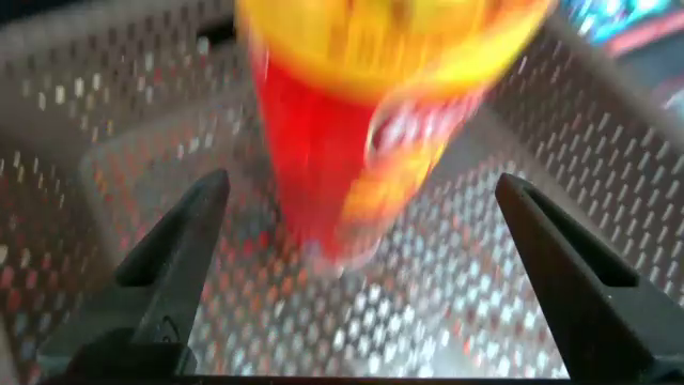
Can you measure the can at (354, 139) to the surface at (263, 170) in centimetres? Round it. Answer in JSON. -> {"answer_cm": 19}
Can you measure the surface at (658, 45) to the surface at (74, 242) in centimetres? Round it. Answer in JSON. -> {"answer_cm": 52}
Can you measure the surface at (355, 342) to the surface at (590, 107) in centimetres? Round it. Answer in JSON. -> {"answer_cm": 21}
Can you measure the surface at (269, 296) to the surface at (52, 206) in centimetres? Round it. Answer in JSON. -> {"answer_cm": 14}
